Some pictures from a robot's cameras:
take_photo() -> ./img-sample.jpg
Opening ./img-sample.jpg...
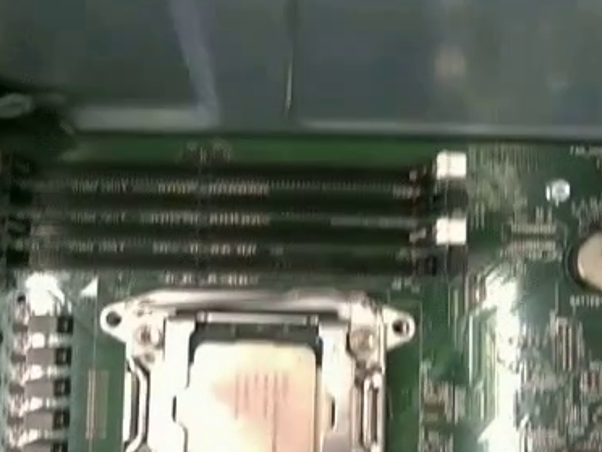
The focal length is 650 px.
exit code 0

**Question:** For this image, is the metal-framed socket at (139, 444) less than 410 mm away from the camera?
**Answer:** Yes

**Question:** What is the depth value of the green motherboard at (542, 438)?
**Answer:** Approximately 206 mm

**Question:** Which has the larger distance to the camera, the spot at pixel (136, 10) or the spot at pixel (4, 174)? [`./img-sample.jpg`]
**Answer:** The spot at pixel (4, 174)

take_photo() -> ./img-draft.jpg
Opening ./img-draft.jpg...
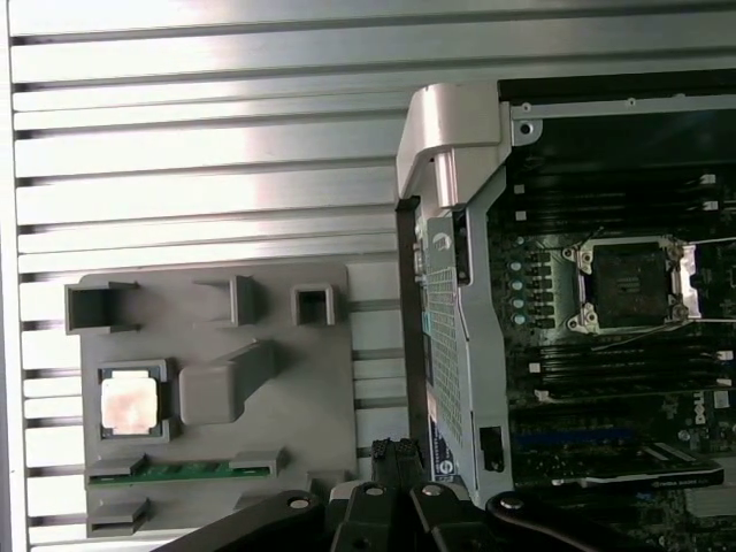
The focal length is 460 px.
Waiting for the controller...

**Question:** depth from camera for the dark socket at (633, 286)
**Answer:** Approximately 355 mm

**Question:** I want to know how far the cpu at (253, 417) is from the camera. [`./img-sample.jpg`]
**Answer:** Approximately 195 mm

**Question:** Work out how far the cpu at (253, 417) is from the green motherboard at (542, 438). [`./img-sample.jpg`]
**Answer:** Approximately 94 mm

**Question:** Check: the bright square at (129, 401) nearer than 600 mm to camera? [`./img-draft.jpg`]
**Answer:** Yes

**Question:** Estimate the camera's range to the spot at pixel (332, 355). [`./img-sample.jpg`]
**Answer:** Approximately 201 mm

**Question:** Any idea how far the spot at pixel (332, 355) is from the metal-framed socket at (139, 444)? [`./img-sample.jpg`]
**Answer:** Approximately 67 mm

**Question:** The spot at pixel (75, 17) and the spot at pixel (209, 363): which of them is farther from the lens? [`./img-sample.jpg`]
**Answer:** The spot at pixel (209, 363)

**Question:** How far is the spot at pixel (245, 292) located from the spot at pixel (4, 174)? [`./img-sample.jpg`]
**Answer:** Approximately 87 mm

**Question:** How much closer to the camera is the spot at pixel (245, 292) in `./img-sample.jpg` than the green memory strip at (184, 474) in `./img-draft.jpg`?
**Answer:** 136 mm

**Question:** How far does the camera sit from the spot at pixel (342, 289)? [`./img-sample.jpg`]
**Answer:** Approximately 210 mm

